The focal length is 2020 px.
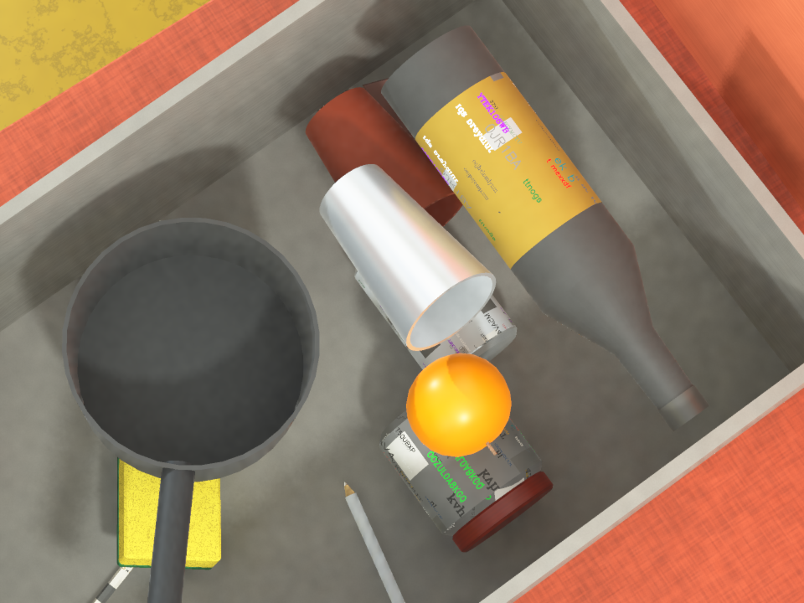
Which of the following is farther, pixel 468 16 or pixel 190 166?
pixel 468 16

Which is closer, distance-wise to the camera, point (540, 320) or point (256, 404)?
point (256, 404)

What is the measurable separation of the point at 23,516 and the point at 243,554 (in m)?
0.166

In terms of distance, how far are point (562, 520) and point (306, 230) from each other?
292 mm

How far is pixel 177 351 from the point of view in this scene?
1.424 meters

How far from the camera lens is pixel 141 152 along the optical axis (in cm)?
137.1

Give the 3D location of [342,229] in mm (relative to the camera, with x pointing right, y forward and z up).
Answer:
(-40, 1348, 48)

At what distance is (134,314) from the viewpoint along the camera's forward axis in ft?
4.679

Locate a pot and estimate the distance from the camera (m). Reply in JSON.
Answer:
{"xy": [189, 362], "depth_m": 1.424}

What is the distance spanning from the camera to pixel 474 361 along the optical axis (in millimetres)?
1367

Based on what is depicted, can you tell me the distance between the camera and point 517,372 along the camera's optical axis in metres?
1.513

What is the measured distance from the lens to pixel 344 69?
1.508 m

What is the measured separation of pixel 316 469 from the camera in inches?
59.07

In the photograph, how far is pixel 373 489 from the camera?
1.497 metres

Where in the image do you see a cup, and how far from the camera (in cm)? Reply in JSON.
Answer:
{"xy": [405, 257], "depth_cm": 131.6}

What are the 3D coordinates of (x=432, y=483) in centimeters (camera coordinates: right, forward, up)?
(2.2, 142.1, -12.8)

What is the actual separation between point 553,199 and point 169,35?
40.0cm

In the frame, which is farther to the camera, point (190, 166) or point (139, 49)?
point (139, 49)

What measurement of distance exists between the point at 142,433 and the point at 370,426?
0.185 m
